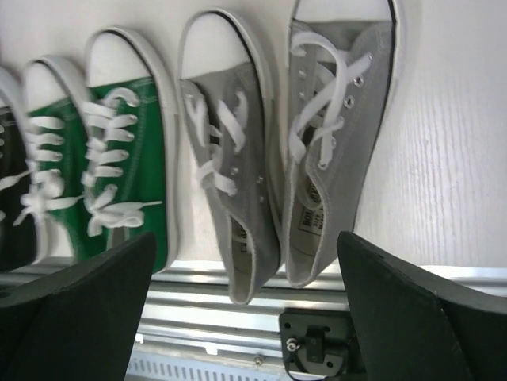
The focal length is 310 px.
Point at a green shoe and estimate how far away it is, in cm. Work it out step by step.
Pixel: (129, 178)
Endpoints: (89, 150), (177, 150)
Size in the image = 177 - 89 = 88 px
Real size ≈ 8.2 cm
Depth = focal length · real size / size in the image = 310 · 8.2 / 88 = 28.9 cm
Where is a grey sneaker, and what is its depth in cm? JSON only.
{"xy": [341, 59], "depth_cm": 20.4}
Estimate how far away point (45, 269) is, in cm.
44.8
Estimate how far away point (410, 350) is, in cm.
8.2
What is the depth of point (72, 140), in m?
0.327
